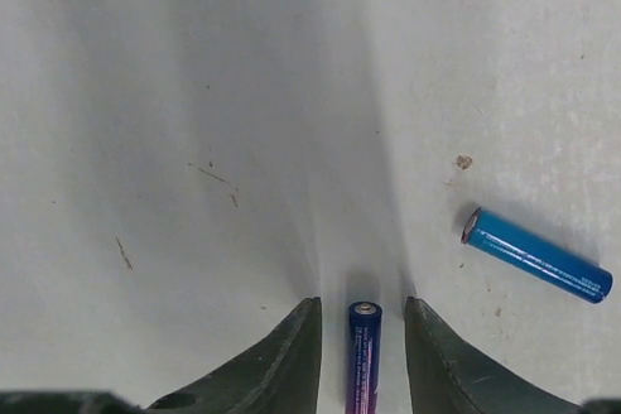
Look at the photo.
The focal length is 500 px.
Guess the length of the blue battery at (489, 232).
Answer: 1.7 in
